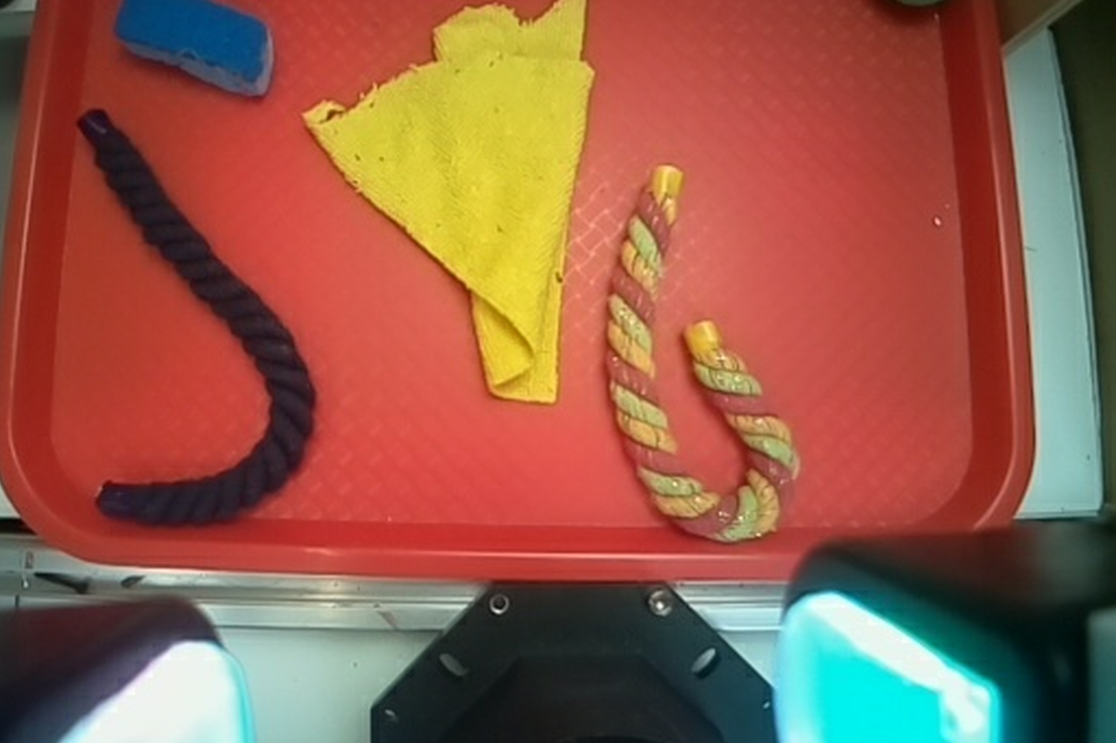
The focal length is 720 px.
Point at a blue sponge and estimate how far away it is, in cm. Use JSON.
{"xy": [197, 35], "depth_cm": 28.1}
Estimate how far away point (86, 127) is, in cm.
28.1
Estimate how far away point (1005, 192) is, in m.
0.279
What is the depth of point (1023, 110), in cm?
29.8
